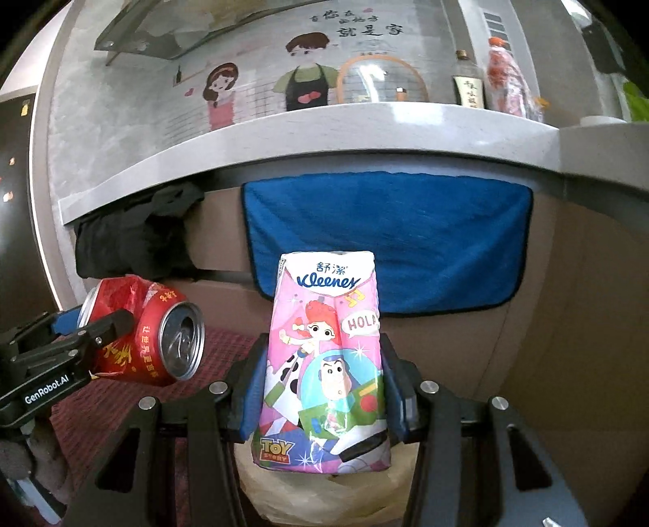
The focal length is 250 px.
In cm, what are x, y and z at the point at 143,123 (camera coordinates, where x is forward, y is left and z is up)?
(82.0, 88.7, 74.8)

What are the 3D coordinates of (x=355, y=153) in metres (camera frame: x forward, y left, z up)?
(0.250, -0.036, 0.132)

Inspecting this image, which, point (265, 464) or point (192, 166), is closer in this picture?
point (265, 464)

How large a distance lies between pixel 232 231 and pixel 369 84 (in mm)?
658

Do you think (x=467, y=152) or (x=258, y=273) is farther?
(x=258, y=273)

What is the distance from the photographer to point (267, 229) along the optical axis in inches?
11.93

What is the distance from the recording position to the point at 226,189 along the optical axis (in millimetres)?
314

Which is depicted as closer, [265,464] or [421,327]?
[265,464]

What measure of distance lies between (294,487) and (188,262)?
1.151 ft

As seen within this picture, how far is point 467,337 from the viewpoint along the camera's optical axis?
11.68 inches

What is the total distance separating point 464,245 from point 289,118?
0.779ft

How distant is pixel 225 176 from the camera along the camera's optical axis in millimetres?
307

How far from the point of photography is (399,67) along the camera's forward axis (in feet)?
1.80

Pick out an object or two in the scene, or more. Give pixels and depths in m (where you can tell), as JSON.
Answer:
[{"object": "pale plastic bag", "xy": [324, 498]}, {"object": "pink Kleenex tissue pack", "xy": [324, 365], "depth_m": 0.097}]

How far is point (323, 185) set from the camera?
268mm

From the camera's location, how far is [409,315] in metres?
0.30

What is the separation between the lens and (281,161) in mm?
280

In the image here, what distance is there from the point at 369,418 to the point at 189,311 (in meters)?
0.12
